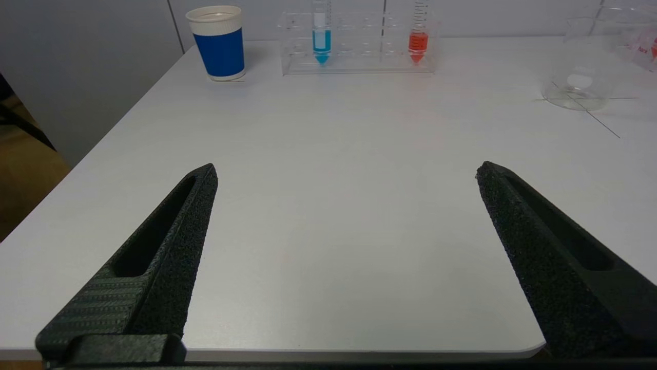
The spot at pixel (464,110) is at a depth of forty-three centimetres.
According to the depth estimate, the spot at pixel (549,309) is eight centimetres from the camera.
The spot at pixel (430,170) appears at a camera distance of thirty-four centimetres.
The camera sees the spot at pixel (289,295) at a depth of twenty-four centimetres.
